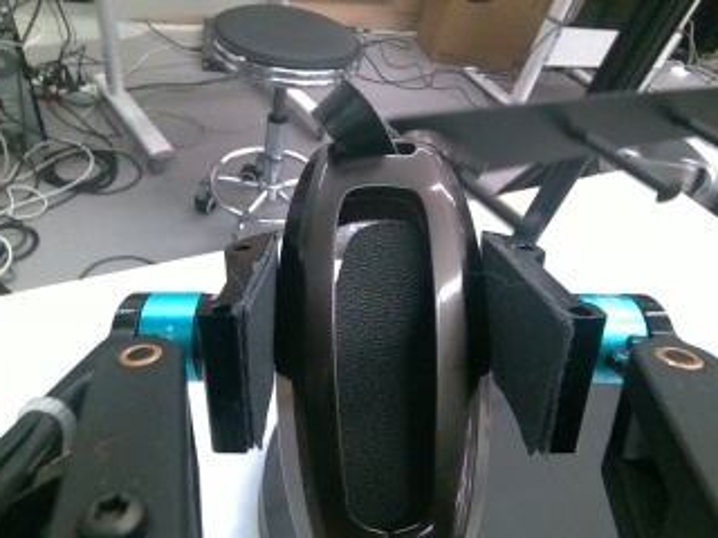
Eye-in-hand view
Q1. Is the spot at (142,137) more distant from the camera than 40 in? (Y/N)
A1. Y.

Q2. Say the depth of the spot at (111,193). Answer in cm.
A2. Around 127.6 cm.

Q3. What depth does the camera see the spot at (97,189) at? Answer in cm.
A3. Around 127.7 cm.

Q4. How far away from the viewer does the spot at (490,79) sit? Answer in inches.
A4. Around 93.1 in.

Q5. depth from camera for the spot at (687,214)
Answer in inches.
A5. Around 21.3 in.

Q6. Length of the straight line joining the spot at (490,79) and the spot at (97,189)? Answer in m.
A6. Around 1.855 m.

